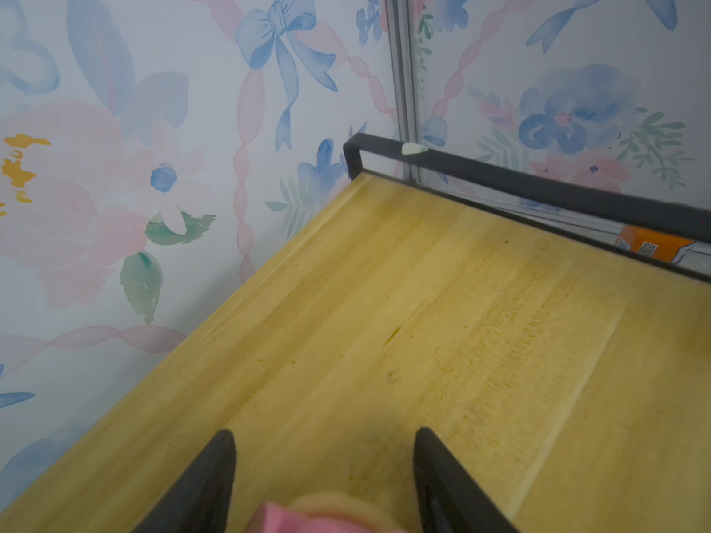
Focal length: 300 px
Tell me the distance between the surface at (60, 358) and the surface at (193, 50). Measure in cm. A rough figure will do. Spell it out.

Thirty-five centimetres

If you stretched a string from the surface at (482, 60) straight to the surface at (316, 85), how long would it be? Measure in cm. A rough figure will do. Spell it out.

Twenty-nine centimetres

From the camera's viewpoint, is the surface at (482, 60) closer in than the surface at (316, 85)? Return a boolean.

False

If you measured from the camera, how much farther would the surface at (182, 322) be than the surface at (193, 50)? Measure in cm. A rough figure will do. Spell it out.

Eight centimetres

